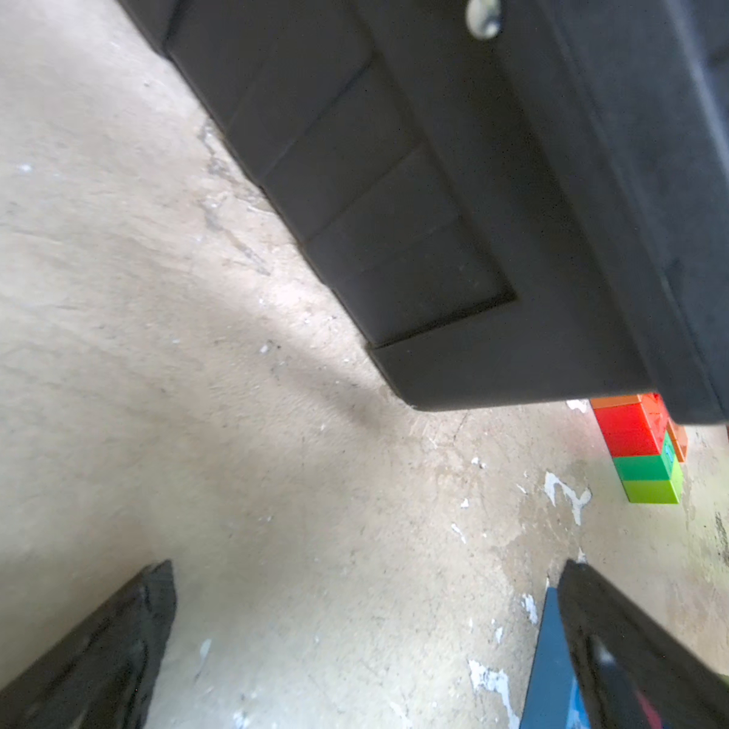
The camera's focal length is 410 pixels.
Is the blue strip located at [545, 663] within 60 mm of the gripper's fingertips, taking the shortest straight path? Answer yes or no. no
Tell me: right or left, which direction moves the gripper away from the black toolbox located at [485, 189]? left
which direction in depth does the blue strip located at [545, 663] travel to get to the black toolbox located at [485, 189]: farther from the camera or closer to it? closer
